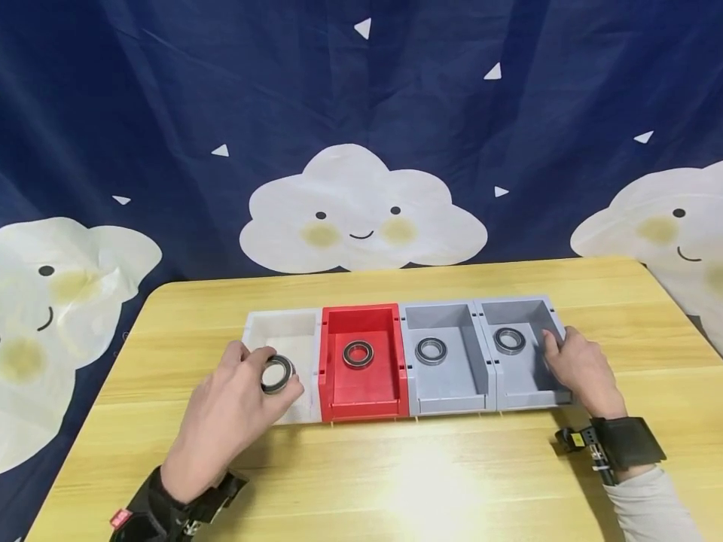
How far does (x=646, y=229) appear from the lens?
62.9 centimetres

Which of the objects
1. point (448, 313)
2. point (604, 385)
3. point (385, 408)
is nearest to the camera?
point (604, 385)

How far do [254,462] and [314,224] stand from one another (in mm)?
418

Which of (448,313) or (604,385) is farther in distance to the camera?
(448,313)

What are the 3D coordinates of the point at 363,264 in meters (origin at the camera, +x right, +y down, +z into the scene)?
(0.006, -0.014, 0.721)

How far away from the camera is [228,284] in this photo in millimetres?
730

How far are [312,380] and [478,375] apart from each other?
26.2cm

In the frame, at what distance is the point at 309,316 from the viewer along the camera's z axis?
0.59 m

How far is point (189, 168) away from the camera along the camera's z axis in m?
0.55

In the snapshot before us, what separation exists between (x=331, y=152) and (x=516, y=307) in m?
0.42

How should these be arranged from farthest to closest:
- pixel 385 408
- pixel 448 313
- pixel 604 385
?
pixel 448 313 → pixel 385 408 → pixel 604 385

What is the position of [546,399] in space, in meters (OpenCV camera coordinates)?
(0.257, 0.199, 0.478)

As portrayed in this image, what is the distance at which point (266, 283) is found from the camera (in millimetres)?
733

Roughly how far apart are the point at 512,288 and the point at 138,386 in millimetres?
684

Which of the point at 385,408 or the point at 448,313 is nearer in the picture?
the point at 385,408

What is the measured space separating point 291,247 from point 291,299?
112 mm

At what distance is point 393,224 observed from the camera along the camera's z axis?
2.132 feet

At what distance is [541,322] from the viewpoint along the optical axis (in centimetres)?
56.9

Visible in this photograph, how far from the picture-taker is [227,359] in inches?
14.74

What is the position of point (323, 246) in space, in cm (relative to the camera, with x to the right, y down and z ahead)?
(-7.3, -5.3, 68.2)

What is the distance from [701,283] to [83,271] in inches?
40.63

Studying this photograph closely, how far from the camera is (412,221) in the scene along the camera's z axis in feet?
2.12
